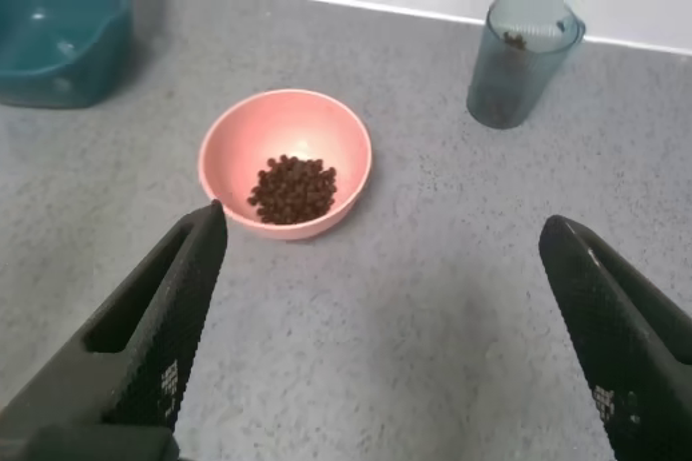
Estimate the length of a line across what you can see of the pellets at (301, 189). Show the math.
Actual size ~ 8.3 cm
Edges: (251, 189), (335, 189)
Apparent size = 335 - 251 = 84 px
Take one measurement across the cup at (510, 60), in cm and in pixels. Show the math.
Actual size ~ 7.4 cm
Edges: (478, 52), (556, 71)
Apparent size = sqrt((556 - 478)**2 + (71 - 52)**2) = 80 px
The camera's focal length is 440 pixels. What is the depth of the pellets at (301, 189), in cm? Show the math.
Depth = focal length * actual size / apparent size = 440 * 8.3 / 84 = 43.5 cm
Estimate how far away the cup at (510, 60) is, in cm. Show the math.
Depth = focal length * actual size / apparent size = 440 * 7.4 / 80 = 40.7 cm
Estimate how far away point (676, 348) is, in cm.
8.2
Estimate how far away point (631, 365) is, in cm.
8.4
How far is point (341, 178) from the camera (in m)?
0.421
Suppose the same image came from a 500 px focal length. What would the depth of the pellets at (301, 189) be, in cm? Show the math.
Depth = focal length * actual size / apparent size = 500 * 8.3 / 84 = 49.4 cm
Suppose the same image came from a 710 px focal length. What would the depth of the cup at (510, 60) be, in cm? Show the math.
Depth = focal length * actual size / apparent size = 710 * 7.4 / 80 = 65.7 cm
